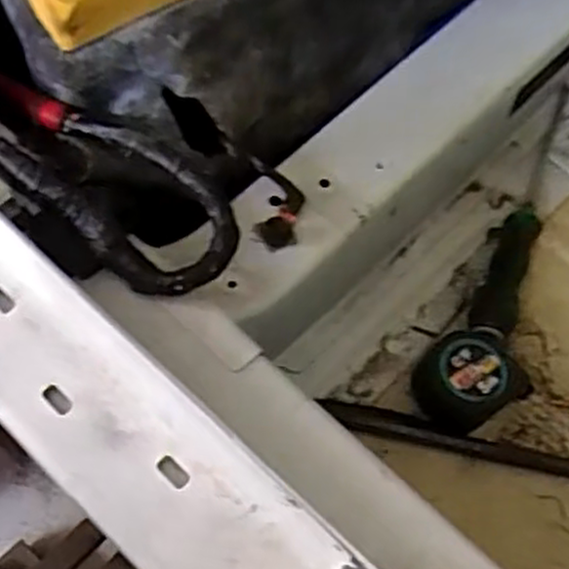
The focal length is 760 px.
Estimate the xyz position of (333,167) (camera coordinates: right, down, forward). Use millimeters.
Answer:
(33, -81, 552)

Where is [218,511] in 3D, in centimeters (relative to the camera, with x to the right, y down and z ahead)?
(-3.6, 12.3, 39.9)

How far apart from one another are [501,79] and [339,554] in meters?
0.386

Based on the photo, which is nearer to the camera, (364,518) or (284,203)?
(364,518)

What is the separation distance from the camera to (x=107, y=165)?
0.490 metres

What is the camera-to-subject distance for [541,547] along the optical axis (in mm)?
517

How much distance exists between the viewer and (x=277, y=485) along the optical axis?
1.239ft

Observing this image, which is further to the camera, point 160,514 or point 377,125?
point 377,125

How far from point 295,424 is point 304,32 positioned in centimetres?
28.7

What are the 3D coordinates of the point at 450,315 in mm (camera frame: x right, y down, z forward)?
(127, 26, 609)

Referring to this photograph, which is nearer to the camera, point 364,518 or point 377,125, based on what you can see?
point 364,518

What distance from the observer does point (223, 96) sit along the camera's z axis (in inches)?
20.67

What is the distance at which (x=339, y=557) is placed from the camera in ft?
1.248

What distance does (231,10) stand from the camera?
20.12 inches

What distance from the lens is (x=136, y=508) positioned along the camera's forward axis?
0.396 metres

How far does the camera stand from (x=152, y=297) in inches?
17.84

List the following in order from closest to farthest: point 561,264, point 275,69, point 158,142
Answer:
1. point 158,142
2. point 275,69
3. point 561,264

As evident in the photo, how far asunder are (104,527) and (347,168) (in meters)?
0.301

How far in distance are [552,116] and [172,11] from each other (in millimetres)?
359

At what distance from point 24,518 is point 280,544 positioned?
0.534m

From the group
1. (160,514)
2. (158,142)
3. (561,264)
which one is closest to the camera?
(160,514)

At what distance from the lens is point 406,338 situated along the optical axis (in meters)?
0.596

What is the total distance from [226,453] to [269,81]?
0.286 meters
